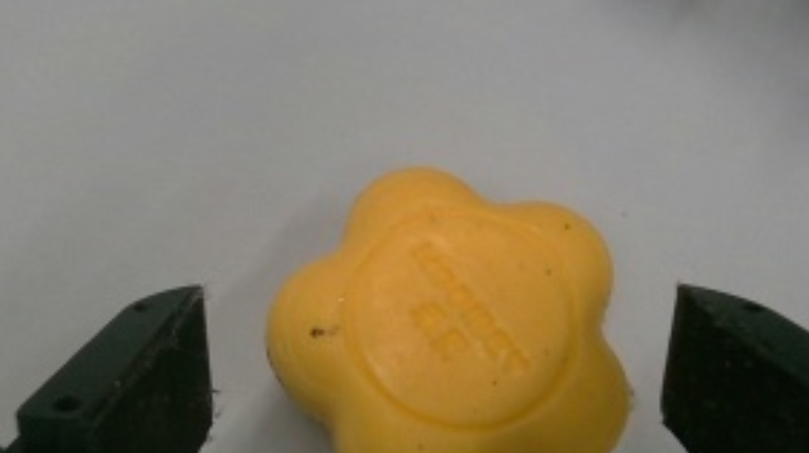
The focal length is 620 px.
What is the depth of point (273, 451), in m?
0.128
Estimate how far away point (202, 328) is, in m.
0.092
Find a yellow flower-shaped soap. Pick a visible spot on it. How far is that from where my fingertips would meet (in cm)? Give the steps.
Where the fingertips would meet: at (426, 322), depth: about 11.2 cm
Yellow flower-shaped soap: at (440, 351), depth: about 10.0 cm
Ahead = object depth - fingertip depth = 10.0 - 11.2 = -1.2 cm
Right of the fingertips: about 0.1 cm
Down from the fingertips: about 0.4 cm
Total distance = sqrt(ahead^2 + right^2 + down^2) = sqrt((-1.2)^2 + 0.1^2 + 0.4^2) = 1.3 cm
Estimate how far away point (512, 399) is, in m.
0.098
